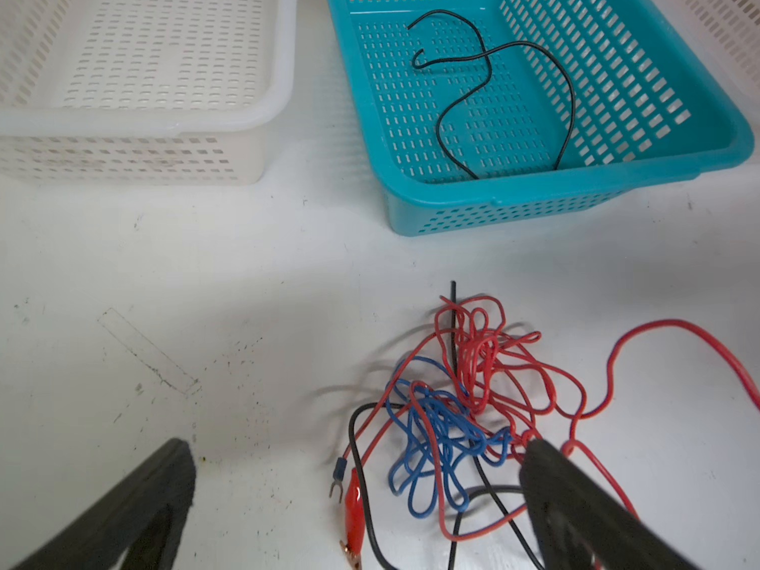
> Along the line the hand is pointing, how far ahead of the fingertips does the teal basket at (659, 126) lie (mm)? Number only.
218
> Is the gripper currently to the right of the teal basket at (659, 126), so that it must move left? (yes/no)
no
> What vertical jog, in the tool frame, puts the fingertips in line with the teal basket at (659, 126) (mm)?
up by 61
